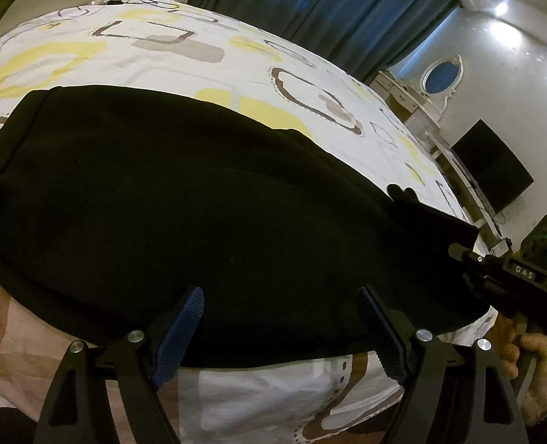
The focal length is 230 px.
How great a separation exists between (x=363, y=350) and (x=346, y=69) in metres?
3.407

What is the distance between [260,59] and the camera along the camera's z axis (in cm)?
49.1

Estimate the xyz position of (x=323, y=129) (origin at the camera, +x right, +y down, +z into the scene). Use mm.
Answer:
(85, -160, 375)

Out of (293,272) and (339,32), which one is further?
(339,32)

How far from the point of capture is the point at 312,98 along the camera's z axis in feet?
1.540

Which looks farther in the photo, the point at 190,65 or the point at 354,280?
the point at 190,65

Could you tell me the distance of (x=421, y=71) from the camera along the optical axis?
2.234 metres

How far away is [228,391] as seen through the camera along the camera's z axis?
0.300 feet

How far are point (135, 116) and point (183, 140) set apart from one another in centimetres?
5.1

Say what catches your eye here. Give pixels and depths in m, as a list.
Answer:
- black pants (187, 215): 0.133 m
- bed (240, 386): 0.094 m

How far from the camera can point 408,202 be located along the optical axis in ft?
0.803

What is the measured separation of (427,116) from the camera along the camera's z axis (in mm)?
1946

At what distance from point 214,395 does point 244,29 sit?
1.216 metres

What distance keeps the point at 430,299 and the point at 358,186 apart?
160mm

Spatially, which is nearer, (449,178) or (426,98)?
(449,178)

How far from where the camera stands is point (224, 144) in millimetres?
178

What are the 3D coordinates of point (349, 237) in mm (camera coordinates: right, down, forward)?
(67, 14, 199)

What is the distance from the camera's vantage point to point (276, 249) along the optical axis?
15.3cm
